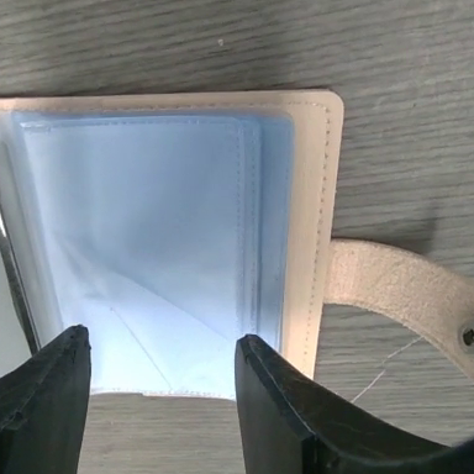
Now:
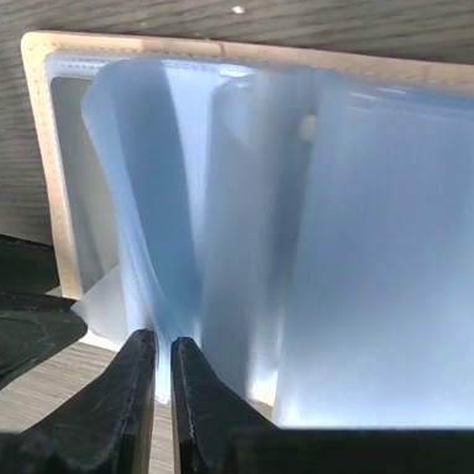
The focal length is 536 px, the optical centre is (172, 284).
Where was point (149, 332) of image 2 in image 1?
moved
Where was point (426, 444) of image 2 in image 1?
on the gripper
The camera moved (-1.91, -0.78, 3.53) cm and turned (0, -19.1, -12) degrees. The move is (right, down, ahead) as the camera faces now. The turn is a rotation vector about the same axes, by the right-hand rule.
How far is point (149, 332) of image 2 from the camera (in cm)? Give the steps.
In image 1: it moved, so can't triangulate
Estimated depth ≈ 14.5 cm
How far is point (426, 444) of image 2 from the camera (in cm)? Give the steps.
In image 1: it moves with the camera, so can't triangulate
Estimated depth ≈ 3.4 cm
